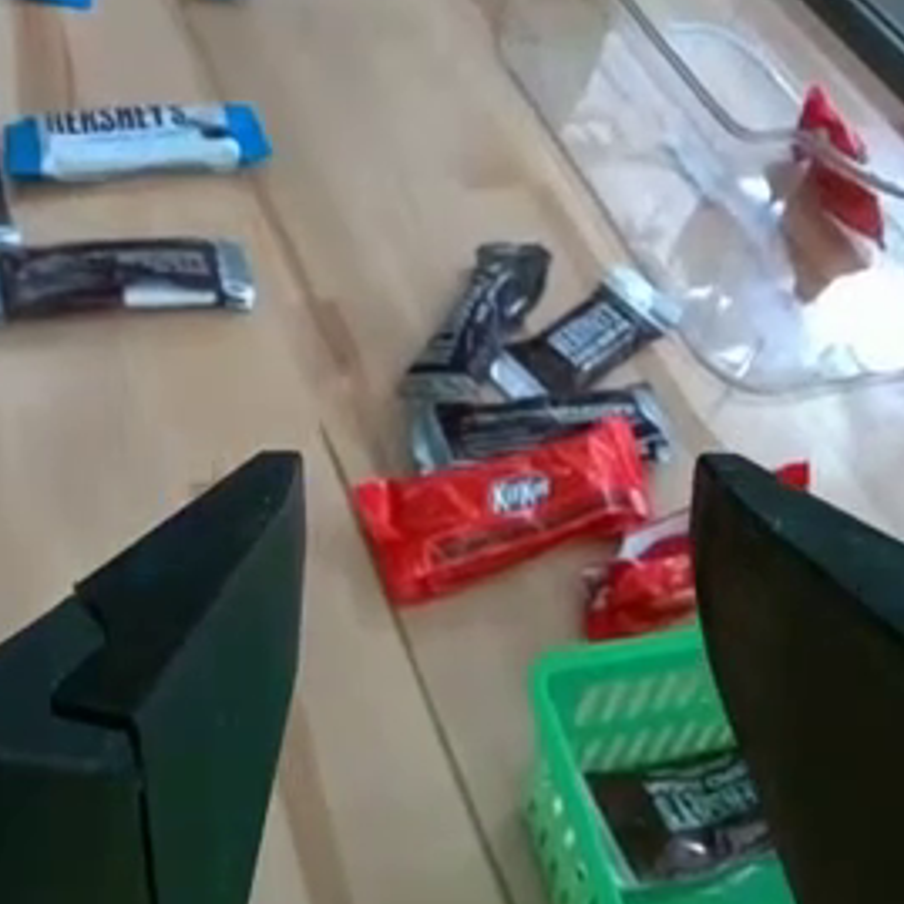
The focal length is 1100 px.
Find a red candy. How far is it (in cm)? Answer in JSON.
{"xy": [468, 519], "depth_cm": 31.4}
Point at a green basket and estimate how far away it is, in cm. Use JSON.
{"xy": [623, 693], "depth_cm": 25.7}
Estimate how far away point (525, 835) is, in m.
0.273
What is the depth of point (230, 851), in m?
0.079
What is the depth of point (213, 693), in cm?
7.3
